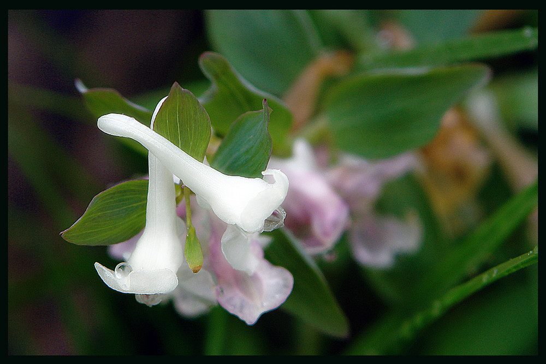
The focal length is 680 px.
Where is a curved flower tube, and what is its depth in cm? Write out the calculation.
Location: (152, 244)
Edge pixels: (140, 301), (160, 103)
Apparent size = √((160 - 140)² + (301 - 103)²) = 199 px
Real size ≈ 2.0 cm
Distance = focal length · real size / apparent size = 680 · 2.0 / 199 = 6.8 cm
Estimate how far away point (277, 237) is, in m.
0.079
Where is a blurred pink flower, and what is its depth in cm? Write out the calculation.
Location: (310, 201)
Edge pixels: (294, 142), (327, 250)
Apparent size = √((327 - 294)² + (250 - 142)²) = 113 px
Real size ≈ 1.4 cm
Distance = focal length · real size / apparent size = 680 · 1.4 / 113 = 8.4 cm
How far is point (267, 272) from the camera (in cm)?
7.3
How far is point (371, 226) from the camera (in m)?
0.101
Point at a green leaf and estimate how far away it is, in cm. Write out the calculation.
Location: (439, 306)
Edge pixels: (350, 354), (537, 251)
Apparent size = √((537 - 350)² + (354 - 251)²) = 213 px
Real size ≈ 2.8 cm
Distance = focal length · real size / apparent size = 680 · 2.8 / 213 = 8.9 cm
